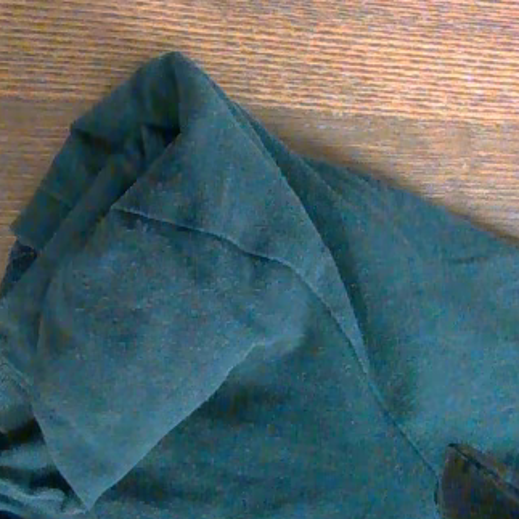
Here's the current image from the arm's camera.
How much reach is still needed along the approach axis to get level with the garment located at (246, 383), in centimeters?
11.2 centimeters.
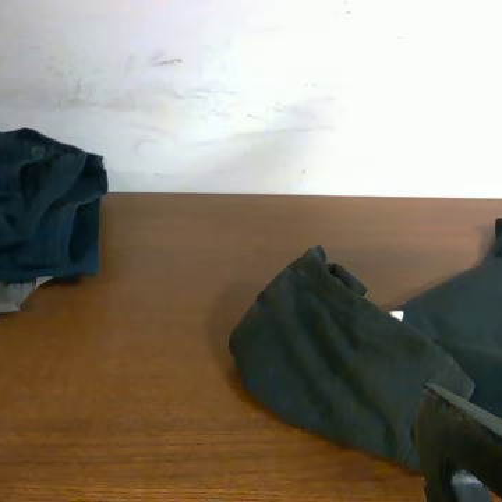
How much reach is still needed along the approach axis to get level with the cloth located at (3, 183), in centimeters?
36.6 centimeters.
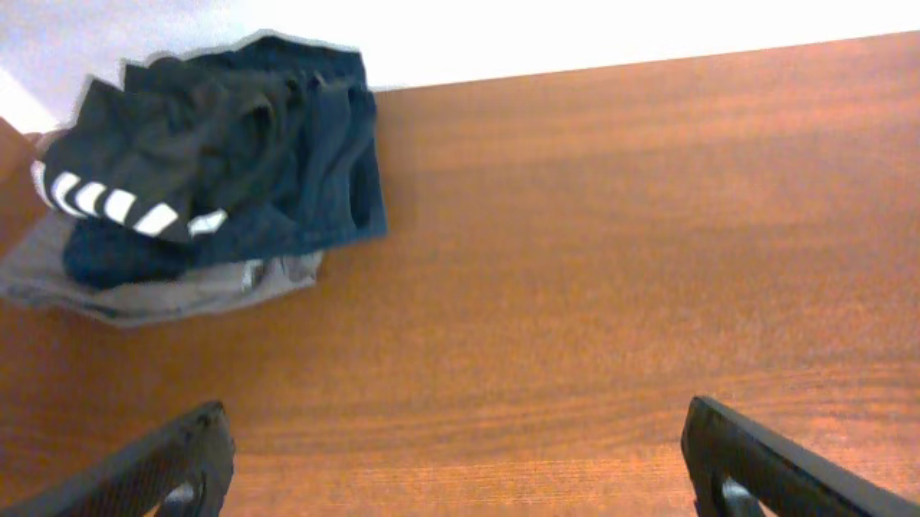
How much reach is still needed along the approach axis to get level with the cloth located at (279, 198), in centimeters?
27.6 centimeters.
